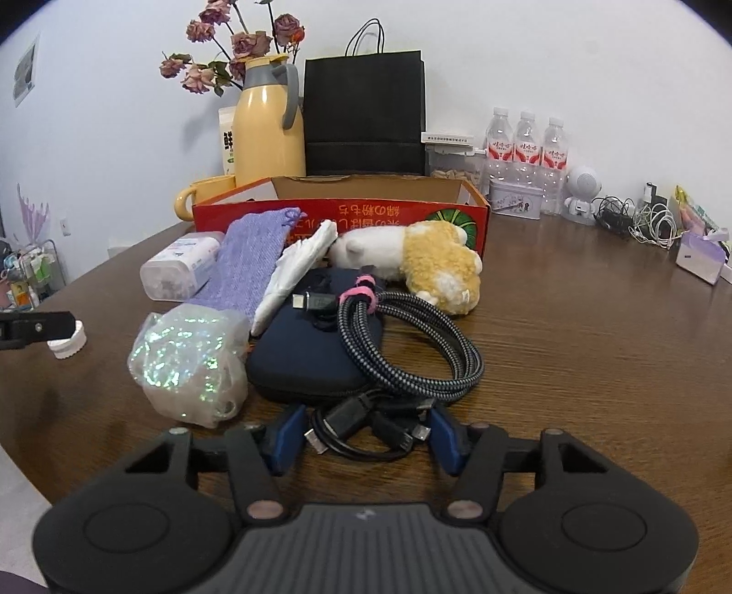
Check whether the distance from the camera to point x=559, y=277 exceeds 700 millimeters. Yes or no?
No.

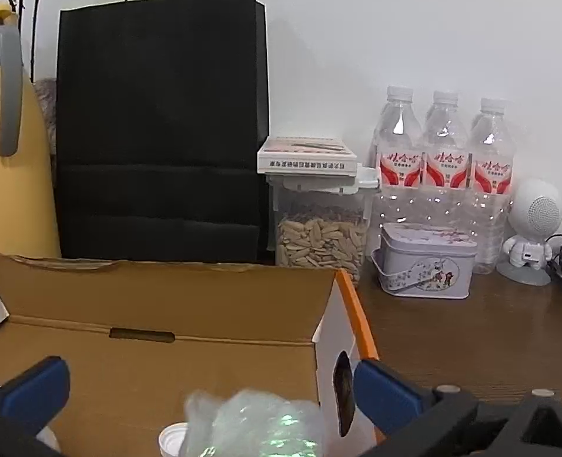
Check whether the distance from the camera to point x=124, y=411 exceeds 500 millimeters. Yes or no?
No.

